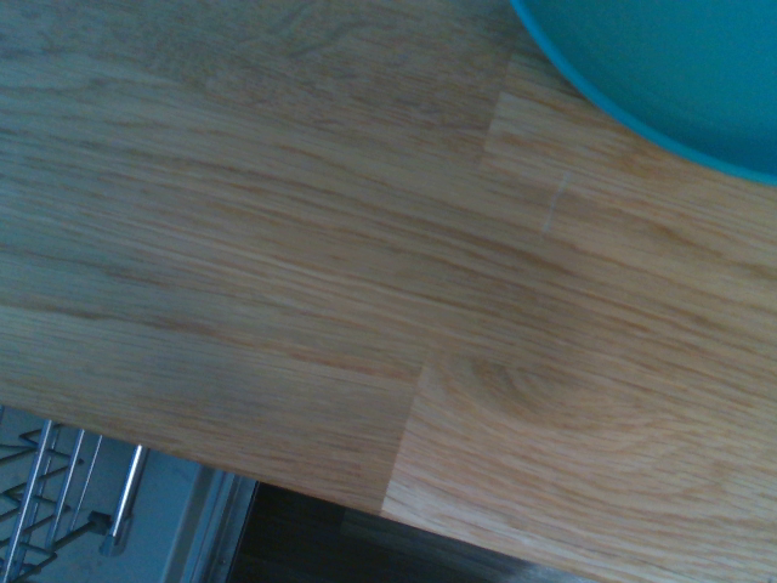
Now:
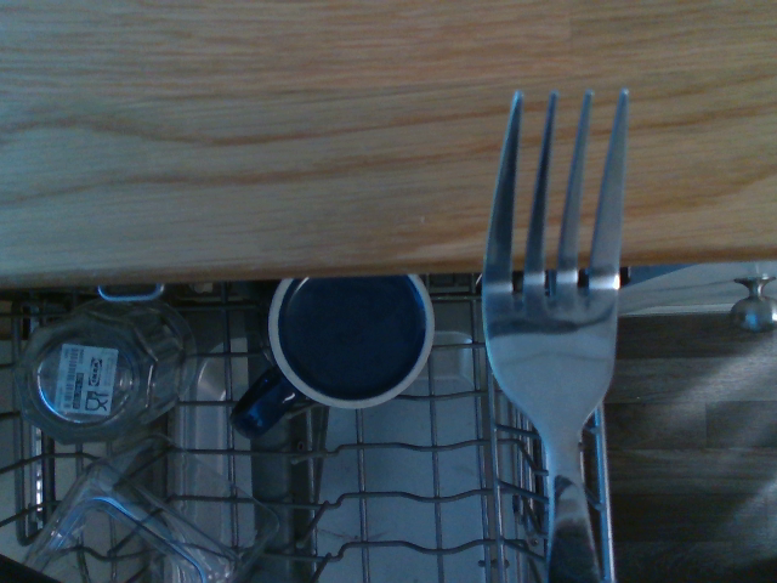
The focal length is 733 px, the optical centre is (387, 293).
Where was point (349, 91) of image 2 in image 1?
out of view
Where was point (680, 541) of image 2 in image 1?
out of view
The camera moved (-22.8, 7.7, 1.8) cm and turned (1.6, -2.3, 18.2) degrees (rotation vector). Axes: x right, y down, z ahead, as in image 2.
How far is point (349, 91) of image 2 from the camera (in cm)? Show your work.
In image 1: out of view, so can't triangulate
Depth by eye ≈ 20.8 cm
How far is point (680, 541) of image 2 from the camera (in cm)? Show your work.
In image 1: out of view, so can't triangulate
Depth by eye ≈ 88.6 cm
